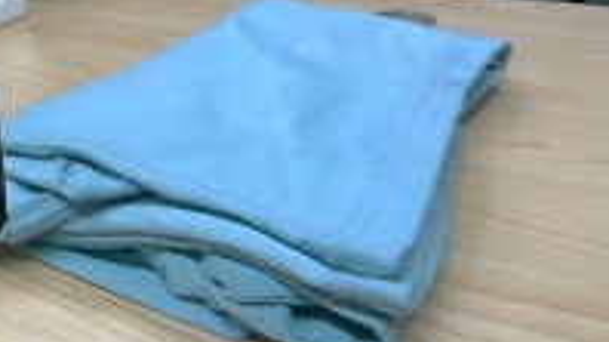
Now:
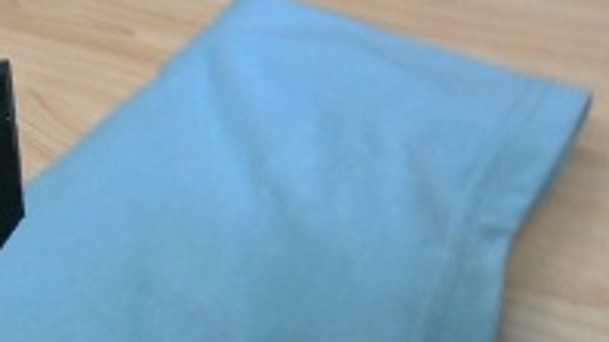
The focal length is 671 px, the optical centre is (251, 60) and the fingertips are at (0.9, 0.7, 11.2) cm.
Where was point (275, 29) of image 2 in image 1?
[283, 15]
